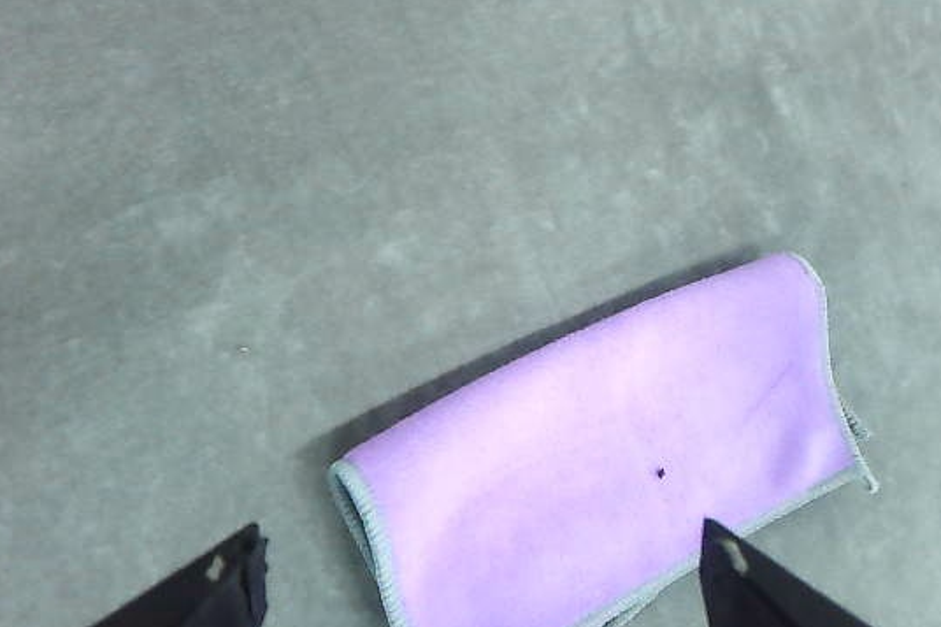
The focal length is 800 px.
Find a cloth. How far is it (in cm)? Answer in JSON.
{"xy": [522, 515], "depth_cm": 30.4}
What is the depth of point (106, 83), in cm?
27.0
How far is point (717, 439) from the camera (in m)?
0.364
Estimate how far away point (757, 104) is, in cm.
42.5
